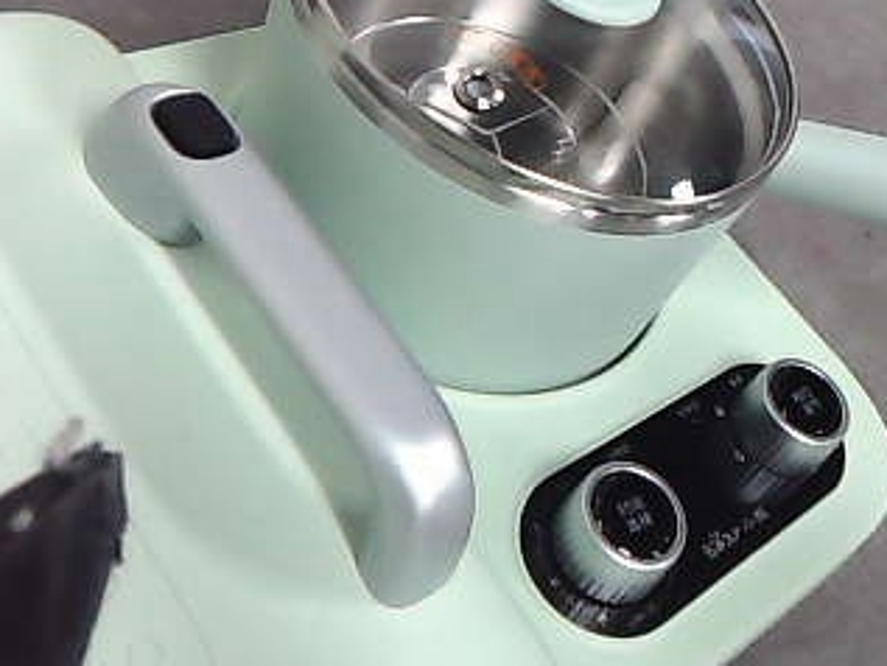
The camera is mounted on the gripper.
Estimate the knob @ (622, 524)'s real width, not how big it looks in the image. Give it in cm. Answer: 3.2 cm
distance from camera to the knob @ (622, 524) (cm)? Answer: 34.9 cm
